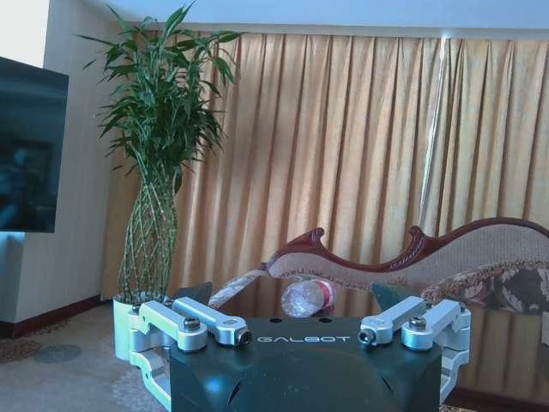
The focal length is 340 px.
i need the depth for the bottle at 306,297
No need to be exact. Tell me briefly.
Approximately 0.6 m.
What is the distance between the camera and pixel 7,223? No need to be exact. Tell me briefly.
It's roughly 1.8 m from the lens.
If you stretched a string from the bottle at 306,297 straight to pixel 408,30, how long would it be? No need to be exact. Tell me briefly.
The distance is about 2.4 m.
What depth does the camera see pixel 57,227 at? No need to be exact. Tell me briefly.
It's about 2.3 m away.
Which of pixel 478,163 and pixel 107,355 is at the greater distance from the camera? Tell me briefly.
Pixel 478,163 is further away.
